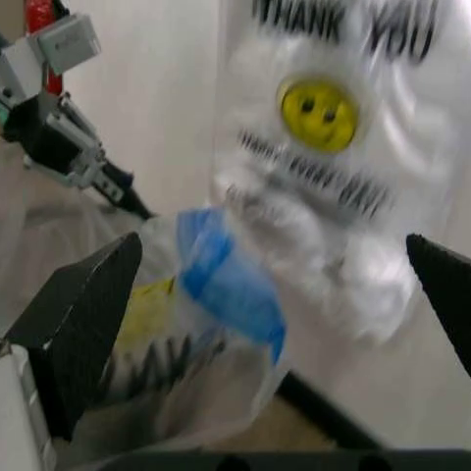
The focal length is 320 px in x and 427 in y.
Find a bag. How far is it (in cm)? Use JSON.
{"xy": [347, 98], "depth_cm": 38.4}
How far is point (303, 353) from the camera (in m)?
0.534
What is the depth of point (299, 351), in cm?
53.9
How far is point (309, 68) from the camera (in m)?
0.412
